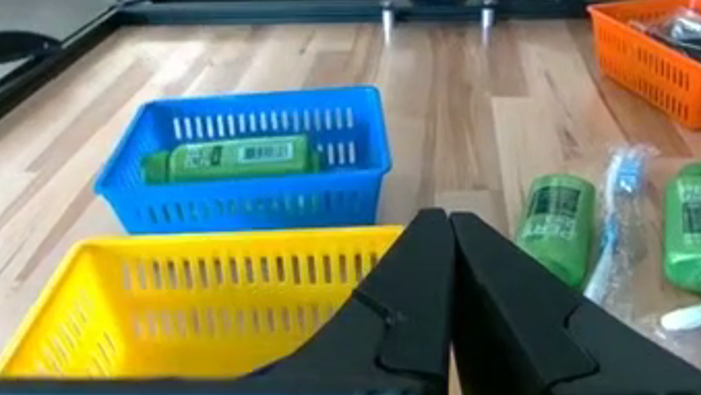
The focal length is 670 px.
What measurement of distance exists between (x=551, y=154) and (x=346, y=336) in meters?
0.443

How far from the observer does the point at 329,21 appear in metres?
0.788

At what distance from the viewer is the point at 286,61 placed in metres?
0.681

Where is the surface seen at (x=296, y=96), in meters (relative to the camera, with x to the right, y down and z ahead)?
(-0.036, -0.069, 0.451)

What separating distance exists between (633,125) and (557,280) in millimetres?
480

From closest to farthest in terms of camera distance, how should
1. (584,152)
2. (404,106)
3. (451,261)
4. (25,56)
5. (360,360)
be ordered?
(360,360)
(451,261)
(584,152)
(404,106)
(25,56)

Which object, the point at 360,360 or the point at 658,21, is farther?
the point at 658,21

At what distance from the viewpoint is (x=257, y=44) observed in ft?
2.403

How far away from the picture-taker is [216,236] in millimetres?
314

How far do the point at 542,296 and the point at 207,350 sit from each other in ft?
0.918

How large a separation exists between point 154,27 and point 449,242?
2.584ft

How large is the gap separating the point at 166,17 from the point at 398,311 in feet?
2.662

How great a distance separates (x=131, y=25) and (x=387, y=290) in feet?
2.698

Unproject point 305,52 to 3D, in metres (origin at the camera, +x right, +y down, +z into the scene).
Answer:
(-0.047, -0.154, 0.703)

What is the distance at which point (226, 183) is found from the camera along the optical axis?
356 mm

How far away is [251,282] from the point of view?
1.050 ft

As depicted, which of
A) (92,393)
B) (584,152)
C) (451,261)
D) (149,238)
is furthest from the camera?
(584,152)

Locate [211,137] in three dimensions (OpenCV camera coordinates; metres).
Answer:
(-0.094, -0.042, 0.460)

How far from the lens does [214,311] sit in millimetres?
327

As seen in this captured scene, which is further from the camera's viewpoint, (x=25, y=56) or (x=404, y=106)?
(x=25, y=56)

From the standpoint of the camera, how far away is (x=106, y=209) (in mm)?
459

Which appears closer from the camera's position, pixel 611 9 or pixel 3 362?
pixel 3 362

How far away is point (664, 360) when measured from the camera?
6.1 centimetres
